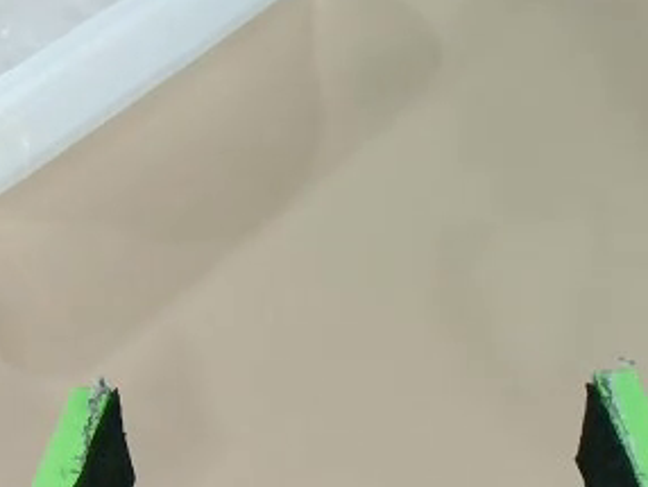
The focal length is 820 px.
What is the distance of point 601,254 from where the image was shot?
0.485 metres

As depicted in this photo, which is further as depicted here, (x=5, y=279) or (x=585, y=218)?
(x=585, y=218)

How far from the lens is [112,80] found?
0.430 m

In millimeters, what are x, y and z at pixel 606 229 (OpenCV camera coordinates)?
(176, -7, 492)

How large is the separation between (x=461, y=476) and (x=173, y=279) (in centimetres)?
18.8

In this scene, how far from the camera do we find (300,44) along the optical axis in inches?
20.20

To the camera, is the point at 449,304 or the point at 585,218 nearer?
the point at 449,304

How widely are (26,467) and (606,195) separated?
1.243ft

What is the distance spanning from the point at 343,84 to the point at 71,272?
20.2 cm

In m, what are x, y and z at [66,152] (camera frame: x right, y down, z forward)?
(-0.151, -0.052, 0.464)

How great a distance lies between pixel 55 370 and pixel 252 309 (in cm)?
11.2

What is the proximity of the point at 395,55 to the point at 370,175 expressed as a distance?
0.090m

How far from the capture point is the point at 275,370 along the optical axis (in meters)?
0.434

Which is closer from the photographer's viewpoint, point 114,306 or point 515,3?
point 114,306

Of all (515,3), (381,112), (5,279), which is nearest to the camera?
(5,279)

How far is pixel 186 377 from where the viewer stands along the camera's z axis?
16.77 inches

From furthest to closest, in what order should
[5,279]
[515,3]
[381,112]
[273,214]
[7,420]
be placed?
1. [515,3]
2. [381,112]
3. [273,214]
4. [5,279]
5. [7,420]

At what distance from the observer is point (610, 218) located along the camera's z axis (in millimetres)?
496

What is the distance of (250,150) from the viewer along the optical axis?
1.576ft

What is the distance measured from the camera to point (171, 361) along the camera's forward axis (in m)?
0.428

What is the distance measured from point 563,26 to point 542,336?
22.9cm

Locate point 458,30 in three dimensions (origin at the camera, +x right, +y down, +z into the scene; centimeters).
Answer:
(9.0, -14.3, 53.4)

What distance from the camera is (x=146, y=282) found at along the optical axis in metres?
0.442
